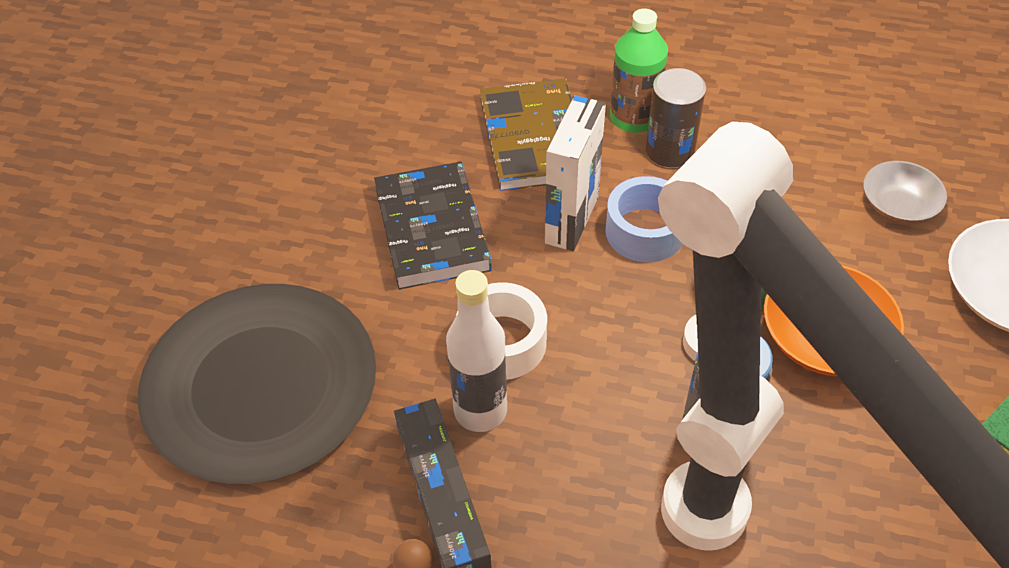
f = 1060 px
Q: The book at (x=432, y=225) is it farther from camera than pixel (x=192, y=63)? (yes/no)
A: No
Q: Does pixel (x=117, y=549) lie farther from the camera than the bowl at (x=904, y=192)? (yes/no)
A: No
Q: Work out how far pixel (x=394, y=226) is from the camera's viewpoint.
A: 4.4 ft
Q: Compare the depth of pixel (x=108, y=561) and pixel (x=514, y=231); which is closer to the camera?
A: Pixel (x=108, y=561)
